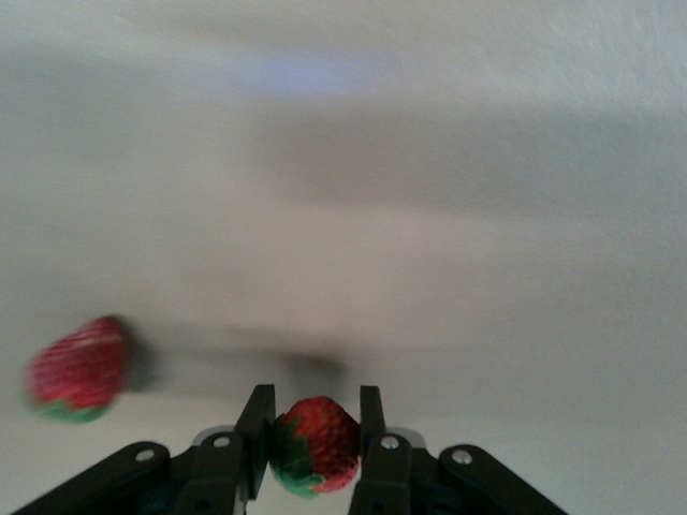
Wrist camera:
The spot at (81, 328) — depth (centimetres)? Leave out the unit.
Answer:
15.3
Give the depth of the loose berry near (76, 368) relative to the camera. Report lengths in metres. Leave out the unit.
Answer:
0.143
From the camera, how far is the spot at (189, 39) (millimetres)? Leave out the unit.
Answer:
120
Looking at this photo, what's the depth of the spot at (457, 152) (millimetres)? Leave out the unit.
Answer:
134
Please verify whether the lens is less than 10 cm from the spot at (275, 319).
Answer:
No
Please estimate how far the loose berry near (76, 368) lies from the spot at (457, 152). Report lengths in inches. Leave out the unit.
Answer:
5.9
